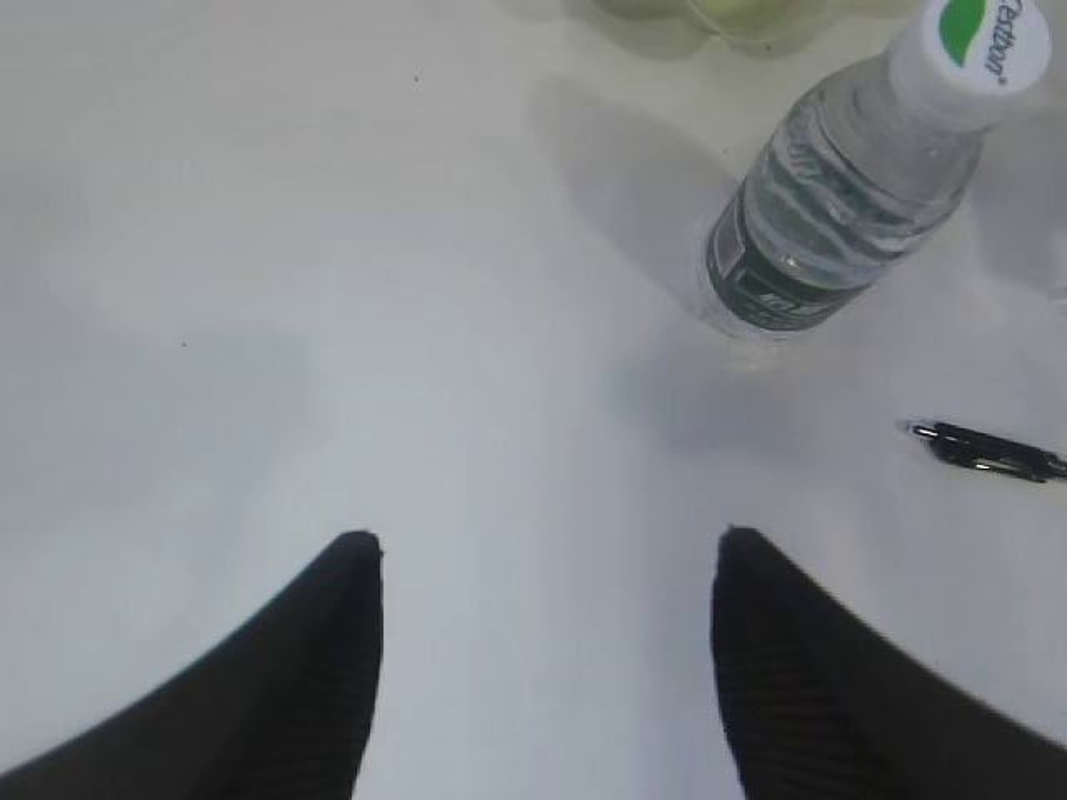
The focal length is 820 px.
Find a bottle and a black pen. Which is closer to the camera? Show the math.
Bottle: at (869, 165), depth ~ 22.7 cm
Black pen: at (964, 449), depth ~ 34.4 cm
Compare the depths: 22.7 < 34.4
Closer to the camera: bottle
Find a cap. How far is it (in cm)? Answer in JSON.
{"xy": [969, 57], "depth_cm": 19.1}
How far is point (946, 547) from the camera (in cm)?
34.1
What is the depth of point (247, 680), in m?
0.080
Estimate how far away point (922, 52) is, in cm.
19.4
